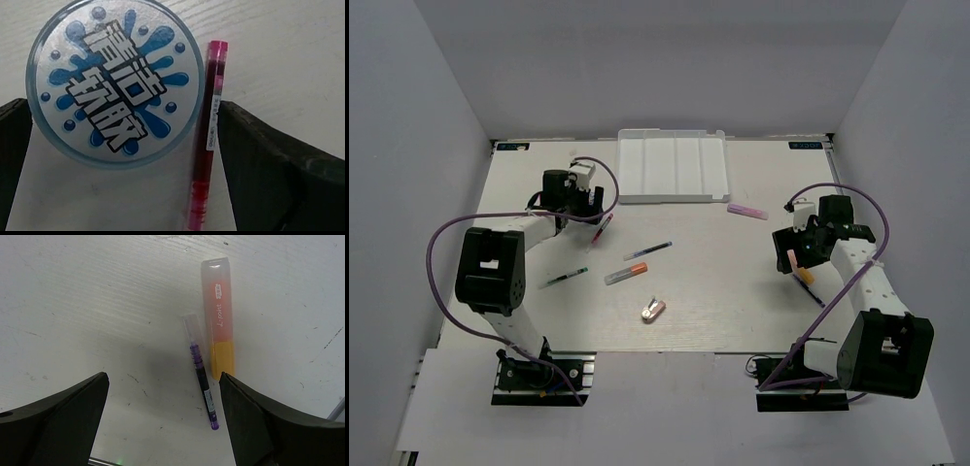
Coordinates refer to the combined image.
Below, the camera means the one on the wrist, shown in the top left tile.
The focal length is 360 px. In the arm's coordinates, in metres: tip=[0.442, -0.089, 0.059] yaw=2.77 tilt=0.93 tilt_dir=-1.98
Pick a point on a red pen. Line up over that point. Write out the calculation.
Red pen: at (202, 142)
Spot straight below the gripper: (122, 108)
Gap right in the image ≈ 0.043 m
Gap up in the image ≈ -0.022 m
Image right, in the arm's axes = (cos(yaw), sin(yaw)) = (cos(2.77), sin(2.77)) = (-0.932, 0.363)
Image up, in the arm's axes = (-sin(yaw), cos(yaw)) = (-0.363, -0.932)
Move = gap right · image right + gap up · image up = 0.043 · (-0.932, 0.363) + (-0.022) · (-0.363, -0.932) = (-0.032, 0.036) m
Target = tip + move = (0.442, -0.089) + (-0.032, 0.036) = (0.410, -0.053) m
Length of the move = √((-0.032)² + 0.036²) = 0.048 m
Lined up already (within 0.02 m)? 0.048 ≥ 0.02, so no
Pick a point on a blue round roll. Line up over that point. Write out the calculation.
Blue round roll: at (113, 78)
Spot straight below the gripper: (122, 108)
Gap right in the image ≈ -0.003 m
Gap up in the image ≈ 0.012 m
Image right, in the arm's axes = (cos(yaw), sin(yaw)) = (cos(2.77), sin(2.77)) = (-0.932, 0.363)
Image up, in the arm's axes = (-sin(yaw), cos(yaw)) = (-0.363, -0.932)
Move = gap right · image right + gap up · image up = -0.003 · (-0.932, 0.363) + 0.012 · (-0.363, -0.932) = (-0.002, -0.012) m
Target = tip + move = (0.442, -0.089) + (-0.002, -0.012) = (0.440, -0.101) m
Length of the move = √((-0.002)² + (-0.012)²) = 0.012 m
Lined up already (within 0.02 m)? 0.012 < 0.02, so yes
